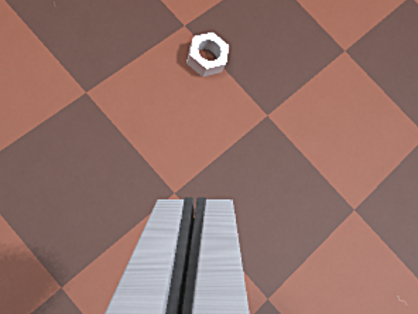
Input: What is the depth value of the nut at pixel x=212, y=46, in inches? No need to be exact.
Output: About 8 in
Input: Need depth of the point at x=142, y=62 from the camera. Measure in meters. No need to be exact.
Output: About 0.21 m
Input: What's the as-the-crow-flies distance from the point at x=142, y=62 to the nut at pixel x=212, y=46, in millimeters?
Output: About 26 mm
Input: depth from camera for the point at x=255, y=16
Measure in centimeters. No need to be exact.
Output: About 22 cm
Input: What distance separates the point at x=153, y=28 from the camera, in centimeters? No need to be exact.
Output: About 21 cm
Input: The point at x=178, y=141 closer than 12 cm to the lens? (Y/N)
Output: N
